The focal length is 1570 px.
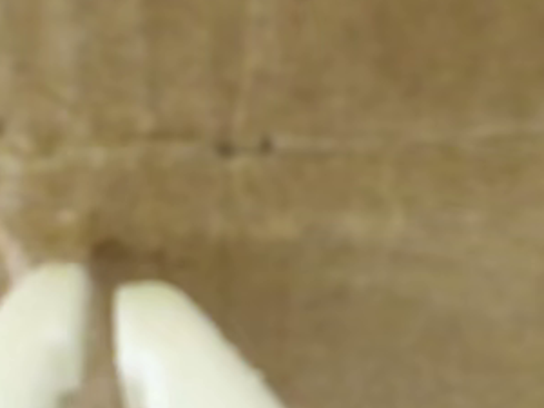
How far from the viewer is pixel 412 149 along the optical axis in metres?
0.102

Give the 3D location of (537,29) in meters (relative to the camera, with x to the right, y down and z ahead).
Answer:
(0.017, -0.011, 0.098)

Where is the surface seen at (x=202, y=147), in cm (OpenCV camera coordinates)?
(-0.5, -0.4, 10.2)

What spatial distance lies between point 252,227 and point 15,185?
0.052 feet

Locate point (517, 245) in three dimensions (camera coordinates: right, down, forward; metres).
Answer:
(0.016, 0.003, 0.105)

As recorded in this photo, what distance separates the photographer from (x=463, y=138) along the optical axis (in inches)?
3.99

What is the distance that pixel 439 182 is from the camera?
0.337 feet

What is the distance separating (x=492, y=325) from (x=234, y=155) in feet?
0.073

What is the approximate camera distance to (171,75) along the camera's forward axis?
0.099 m

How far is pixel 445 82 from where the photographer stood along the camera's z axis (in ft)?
0.328

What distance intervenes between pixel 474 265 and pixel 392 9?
0.019 m

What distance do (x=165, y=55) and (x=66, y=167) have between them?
0.034 feet

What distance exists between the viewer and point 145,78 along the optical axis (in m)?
0.099

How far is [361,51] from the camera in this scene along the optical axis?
0.099m

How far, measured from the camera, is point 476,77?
100 millimetres

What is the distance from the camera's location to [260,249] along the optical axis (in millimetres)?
105
